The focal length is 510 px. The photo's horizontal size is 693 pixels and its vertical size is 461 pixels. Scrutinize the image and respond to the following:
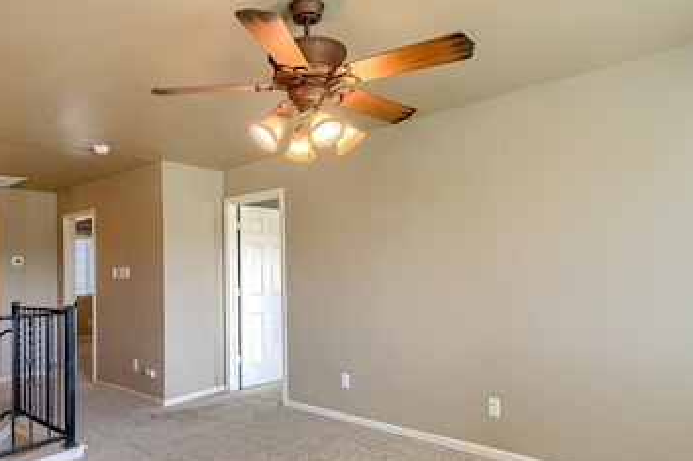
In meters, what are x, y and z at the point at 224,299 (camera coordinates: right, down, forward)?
(-1.37, 0.75, 5.43)

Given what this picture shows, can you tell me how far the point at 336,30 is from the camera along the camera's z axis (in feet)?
8.05

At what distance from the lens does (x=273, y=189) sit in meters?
5.04

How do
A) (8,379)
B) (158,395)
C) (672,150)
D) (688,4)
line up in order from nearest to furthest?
(688,4) → (672,150) → (158,395) → (8,379)

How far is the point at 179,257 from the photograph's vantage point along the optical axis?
16.6 feet

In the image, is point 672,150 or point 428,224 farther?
point 428,224

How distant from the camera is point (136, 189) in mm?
5261

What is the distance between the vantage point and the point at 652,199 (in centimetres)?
315

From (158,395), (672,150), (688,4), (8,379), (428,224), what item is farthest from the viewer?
(8,379)

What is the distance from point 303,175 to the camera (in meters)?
4.79

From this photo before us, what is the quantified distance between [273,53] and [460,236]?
2.30 m

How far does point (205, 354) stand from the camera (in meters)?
5.24

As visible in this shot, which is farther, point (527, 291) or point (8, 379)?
point (8, 379)

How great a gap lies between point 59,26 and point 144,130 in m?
1.71

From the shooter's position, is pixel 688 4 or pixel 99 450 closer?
pixel 688 4

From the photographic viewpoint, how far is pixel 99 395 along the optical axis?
508cm

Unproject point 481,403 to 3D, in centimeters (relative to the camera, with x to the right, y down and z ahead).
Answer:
(91, 121, 370)

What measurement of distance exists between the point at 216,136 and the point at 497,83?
85.5 inches

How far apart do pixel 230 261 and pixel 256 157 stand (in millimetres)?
1175

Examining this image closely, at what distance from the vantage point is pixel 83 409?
14.9 ft

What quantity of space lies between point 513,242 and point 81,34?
9.44 ft

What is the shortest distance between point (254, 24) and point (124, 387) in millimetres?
4848

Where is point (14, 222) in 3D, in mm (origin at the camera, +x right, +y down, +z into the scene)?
(-4354, -105, 6117)
